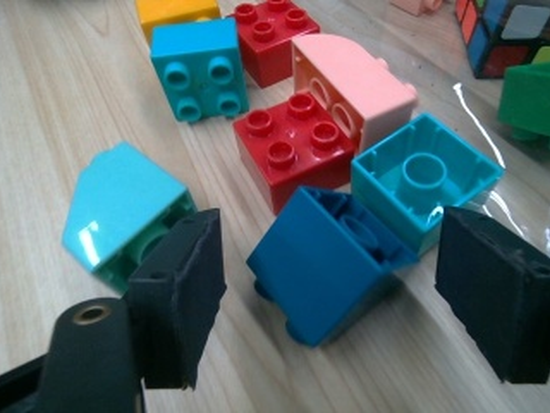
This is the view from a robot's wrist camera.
Q: Taking the teal plastic brick at pixel (195,50) as the fixed target, in which direction, right or left, must the blue block at pixel (327,255) travel within the frame?
A: Left.
Q: Is the width of the teal plastic brick at pixel (195,50) under 5.8 centimetres?
A: Yes.
Q: Does the blue block at pixel (327,255) need to move down or up in the image so that it reaches the teal plastic brick at pixel (195,50)?
A: Up.
